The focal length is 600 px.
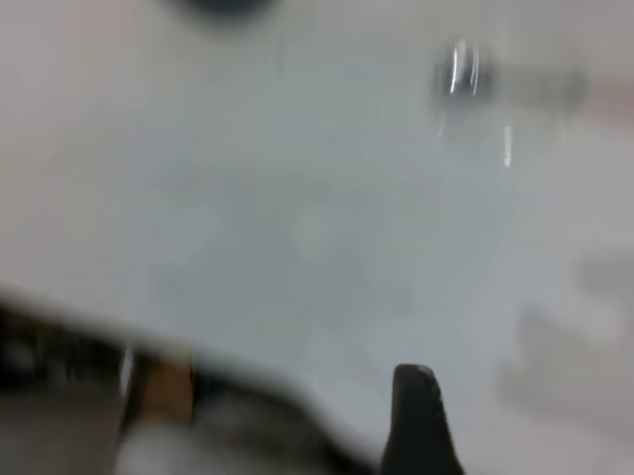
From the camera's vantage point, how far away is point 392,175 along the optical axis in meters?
0.386

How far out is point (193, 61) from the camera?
0.440 metres

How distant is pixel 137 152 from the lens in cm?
45.5

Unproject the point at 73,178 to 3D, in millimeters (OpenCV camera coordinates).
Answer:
(-186, -50, 475)

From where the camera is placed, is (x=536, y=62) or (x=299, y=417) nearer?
(x=536, y=62)

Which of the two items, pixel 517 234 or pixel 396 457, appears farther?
pixel 517 234

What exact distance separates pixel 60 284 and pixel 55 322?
32 mm

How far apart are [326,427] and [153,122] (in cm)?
25.3

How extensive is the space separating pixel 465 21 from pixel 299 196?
0.150 m

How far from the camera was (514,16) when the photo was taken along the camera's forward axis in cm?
36.2

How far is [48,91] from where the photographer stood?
486 mm

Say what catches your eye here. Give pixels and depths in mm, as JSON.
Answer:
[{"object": "lid", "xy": [466, 74], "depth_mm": 371}]

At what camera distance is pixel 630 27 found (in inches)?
13.38

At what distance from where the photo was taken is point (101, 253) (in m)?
0.465

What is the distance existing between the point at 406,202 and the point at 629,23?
6.26 inches

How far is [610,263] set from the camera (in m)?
0.343

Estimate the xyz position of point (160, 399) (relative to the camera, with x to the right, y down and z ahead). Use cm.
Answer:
(-11.1, 11.5, 44.7)

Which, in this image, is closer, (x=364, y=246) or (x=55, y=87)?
(x=364, y=246)
